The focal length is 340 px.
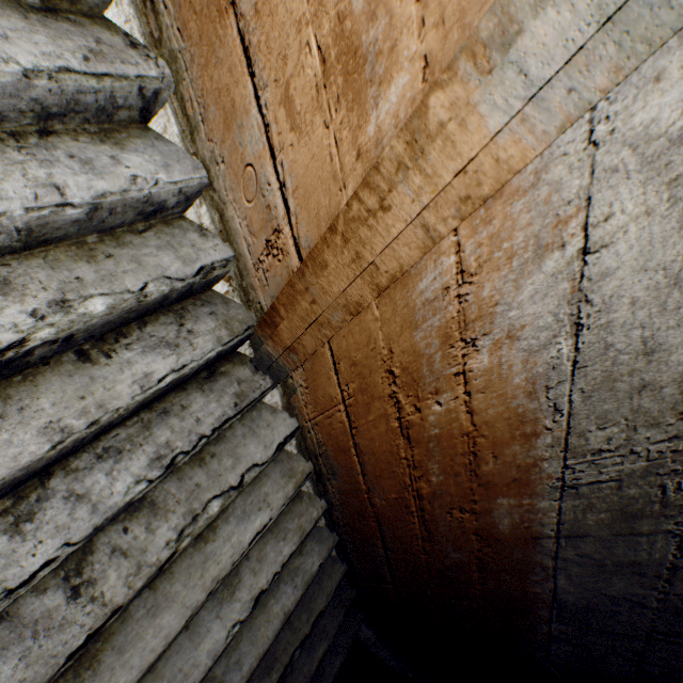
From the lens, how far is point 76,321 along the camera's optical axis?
1.00 m

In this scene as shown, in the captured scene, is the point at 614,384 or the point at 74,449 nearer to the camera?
the point at 614,384

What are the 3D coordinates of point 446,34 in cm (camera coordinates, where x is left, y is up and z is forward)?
(-22, 63, 70)

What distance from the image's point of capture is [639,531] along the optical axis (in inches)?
38.8

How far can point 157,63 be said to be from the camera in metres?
1.12

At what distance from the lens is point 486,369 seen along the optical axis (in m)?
1.02

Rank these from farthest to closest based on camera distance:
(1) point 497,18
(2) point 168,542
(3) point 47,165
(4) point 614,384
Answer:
(2) point 168,542
(3) point 47,165
(4) point 614,384
(1) point 497,18

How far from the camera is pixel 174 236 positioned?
4.20ft

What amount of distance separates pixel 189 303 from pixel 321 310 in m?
0.58

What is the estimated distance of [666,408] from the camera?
80cm

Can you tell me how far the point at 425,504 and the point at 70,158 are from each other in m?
1.77

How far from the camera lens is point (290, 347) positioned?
1438mm

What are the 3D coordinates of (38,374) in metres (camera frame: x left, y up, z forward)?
(0.91, -0.10, 1.02)

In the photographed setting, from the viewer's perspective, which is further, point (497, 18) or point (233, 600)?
point (233, 600)

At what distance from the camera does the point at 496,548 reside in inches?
53.8

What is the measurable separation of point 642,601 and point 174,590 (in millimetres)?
1649

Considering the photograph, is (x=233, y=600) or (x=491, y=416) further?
(x=233, y=600)

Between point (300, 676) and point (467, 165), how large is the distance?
8.98 ft

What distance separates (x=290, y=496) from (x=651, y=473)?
4.77 ft

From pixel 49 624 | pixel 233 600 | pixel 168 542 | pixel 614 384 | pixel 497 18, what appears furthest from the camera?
pixel 233 600

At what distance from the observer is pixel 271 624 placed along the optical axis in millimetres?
1761

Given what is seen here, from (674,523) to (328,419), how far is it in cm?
119

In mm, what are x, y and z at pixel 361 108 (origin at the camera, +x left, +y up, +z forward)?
(-50, 591, 865)
